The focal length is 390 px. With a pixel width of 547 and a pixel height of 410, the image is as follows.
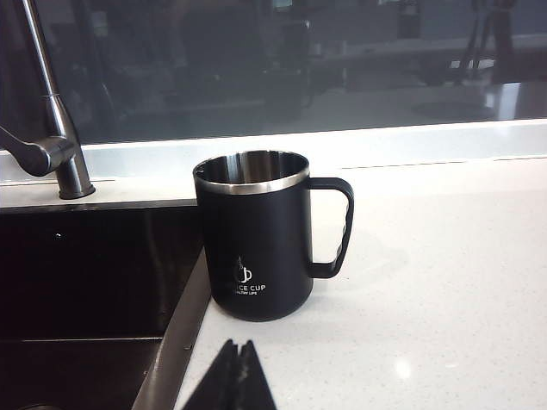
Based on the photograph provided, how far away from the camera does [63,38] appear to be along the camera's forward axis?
0.56 meters

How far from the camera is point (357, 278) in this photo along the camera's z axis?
330 mm

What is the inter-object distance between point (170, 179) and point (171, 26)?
0.725ft

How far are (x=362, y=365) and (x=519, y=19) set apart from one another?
0.54 m

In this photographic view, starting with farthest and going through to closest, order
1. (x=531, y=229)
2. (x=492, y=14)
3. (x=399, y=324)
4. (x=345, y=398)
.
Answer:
(x=492, y=14) > (x=531, y=229) > (x=399, y=324) > (x=345, y=398)

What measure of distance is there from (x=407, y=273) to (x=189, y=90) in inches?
16.51

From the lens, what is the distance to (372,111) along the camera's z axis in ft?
1.94

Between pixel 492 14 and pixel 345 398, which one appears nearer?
pixel 345 398

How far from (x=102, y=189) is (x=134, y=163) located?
6.3 cm

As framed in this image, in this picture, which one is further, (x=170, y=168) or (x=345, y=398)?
(x=170, y=168)

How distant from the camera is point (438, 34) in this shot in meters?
0.55

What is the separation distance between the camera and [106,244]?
0.51m

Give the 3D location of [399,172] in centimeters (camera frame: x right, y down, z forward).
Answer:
(18.5, -4.8, 57.5)

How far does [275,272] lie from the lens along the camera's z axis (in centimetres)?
27.2

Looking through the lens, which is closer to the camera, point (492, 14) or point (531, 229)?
point (531, 229)

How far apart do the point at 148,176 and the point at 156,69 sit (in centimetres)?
16.2

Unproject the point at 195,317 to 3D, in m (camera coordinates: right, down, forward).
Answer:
(-0.059, 0.085, 0.299)

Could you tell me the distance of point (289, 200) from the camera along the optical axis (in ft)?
0.84

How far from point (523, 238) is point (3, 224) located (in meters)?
0.61

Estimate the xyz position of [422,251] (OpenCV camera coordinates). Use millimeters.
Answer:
(139, 44, 364)

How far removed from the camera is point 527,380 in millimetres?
226

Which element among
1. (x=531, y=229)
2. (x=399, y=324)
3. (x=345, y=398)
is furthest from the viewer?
(x=531, y=229)

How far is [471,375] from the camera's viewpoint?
23.2 cm
